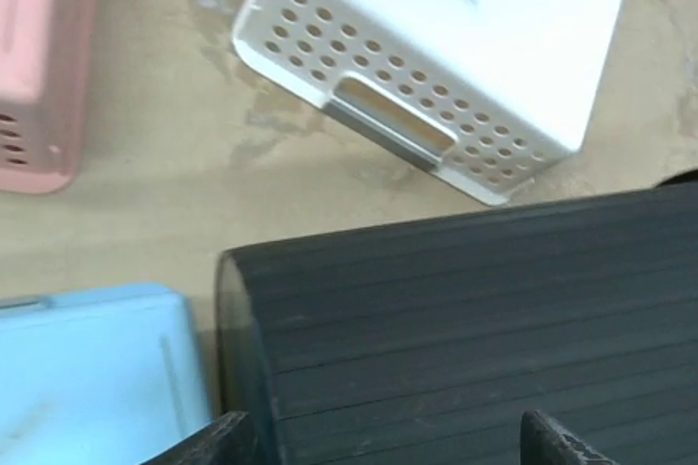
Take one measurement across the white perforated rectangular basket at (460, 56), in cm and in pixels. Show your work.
Physical size ≈ 20.0 cm
Edges: (266, 76), (599, 76)
Apparent size = 599 - 266 = 333 px
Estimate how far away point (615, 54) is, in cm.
49.4
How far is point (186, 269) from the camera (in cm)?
32.5
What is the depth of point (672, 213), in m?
0.266
